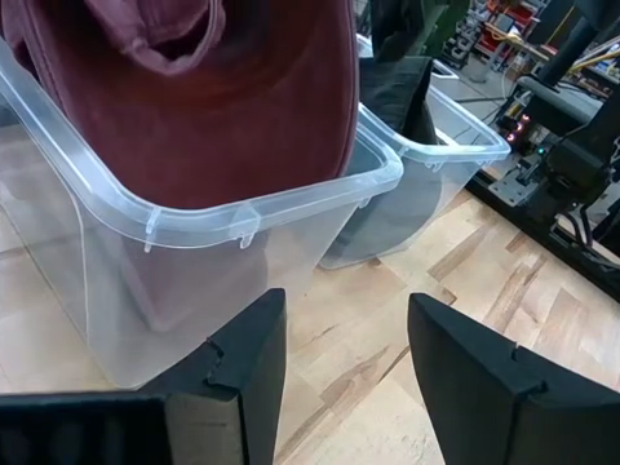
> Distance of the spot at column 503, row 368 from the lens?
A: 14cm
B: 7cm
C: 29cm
B
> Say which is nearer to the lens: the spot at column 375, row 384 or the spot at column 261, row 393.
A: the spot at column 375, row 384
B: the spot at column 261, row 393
B
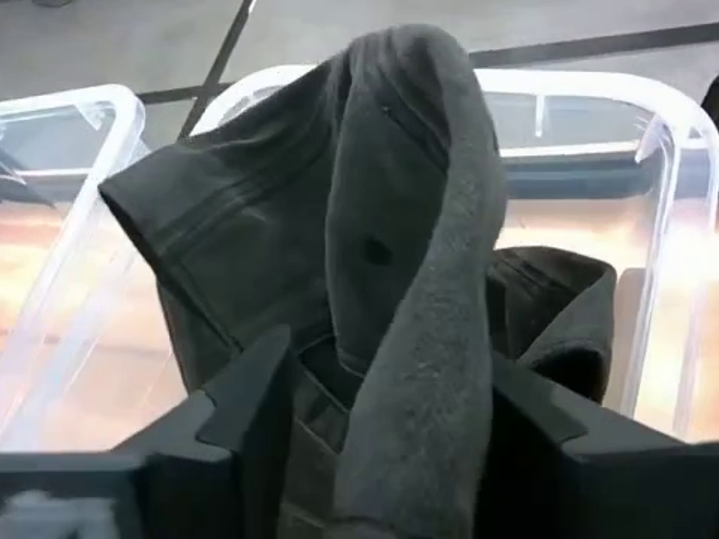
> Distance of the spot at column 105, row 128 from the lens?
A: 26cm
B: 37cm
A
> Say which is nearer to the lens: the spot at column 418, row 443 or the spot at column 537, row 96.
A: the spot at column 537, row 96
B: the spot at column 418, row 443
B
